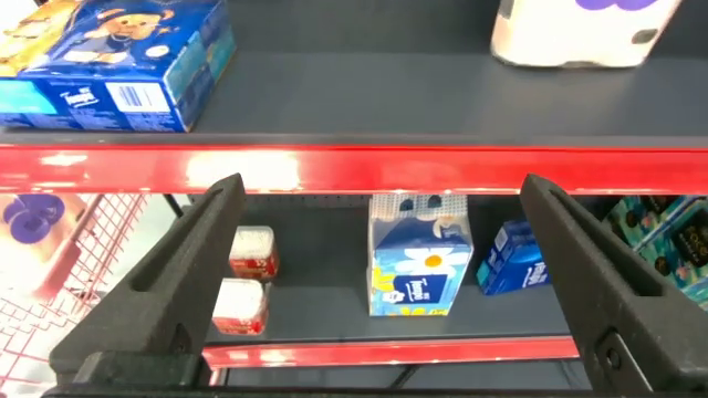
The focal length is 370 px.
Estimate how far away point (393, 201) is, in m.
0.486
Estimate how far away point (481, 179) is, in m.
0.290
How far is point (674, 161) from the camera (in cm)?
29.5
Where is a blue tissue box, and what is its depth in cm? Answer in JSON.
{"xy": [122, 50], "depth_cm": 26.9}
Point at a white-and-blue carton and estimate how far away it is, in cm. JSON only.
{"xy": [420, 260], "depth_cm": 49.9}
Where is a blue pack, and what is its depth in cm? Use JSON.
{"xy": [514, 260], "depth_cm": 57.6}
